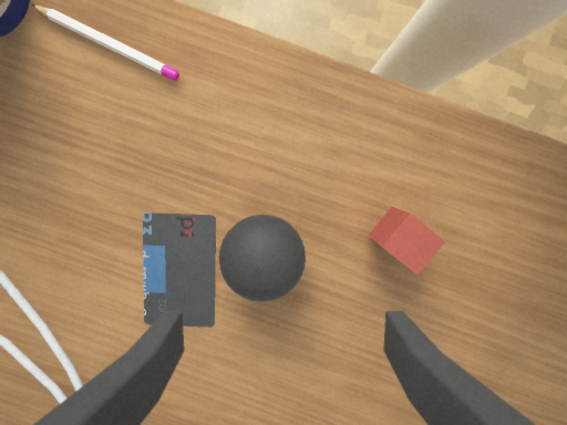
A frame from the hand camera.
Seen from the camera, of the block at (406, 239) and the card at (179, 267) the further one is the card.
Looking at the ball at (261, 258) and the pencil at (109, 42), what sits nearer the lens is the ball.
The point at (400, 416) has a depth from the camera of 276 millimeters.
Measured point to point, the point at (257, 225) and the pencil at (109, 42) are 162 millimeters apart.
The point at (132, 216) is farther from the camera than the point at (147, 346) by 176 millimeters.
